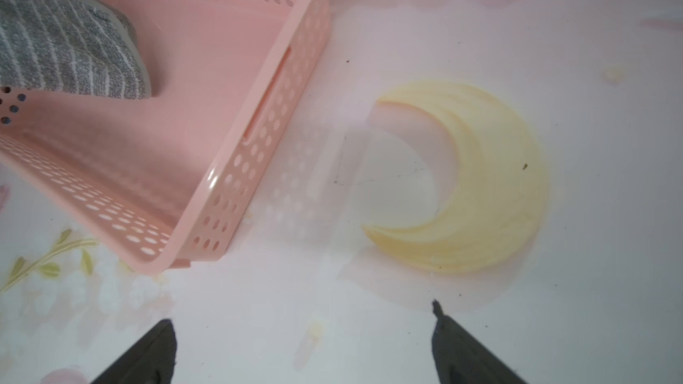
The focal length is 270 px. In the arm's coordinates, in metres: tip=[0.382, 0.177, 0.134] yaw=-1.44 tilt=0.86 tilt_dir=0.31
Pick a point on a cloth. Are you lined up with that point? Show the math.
Cloth: pixel (10, 27)
Where the gripper would land if it went straight down: (335, 314)
Error right in the image ≈ -0.237 m
Error up in the image ≈ 0.193 m
Image right, in the arm's axes = (cos(yaw), sin(yaw)) = (cos(-1.44), sin(-1.44)) = (0.130, -0.991)
Image up, in the arm's axes = (-sin(yaw), cos(yaw)) = (0.991, 0.130)
Move = error right · image right + error up · image up = -0.237 · (0.130, -0.991) + 0.193 · (0.991, 0.130) = (0.160, 0.260) m
Goal = tip + move = (0.382, 0.177) + (0.160, 0.260) = (0.542, 0.437) m
Distance to move = √(0.160² + 0.260²) = 0.305 m
Lined up (within 0.02 m)? 0.305 ≥ 0.02, so no
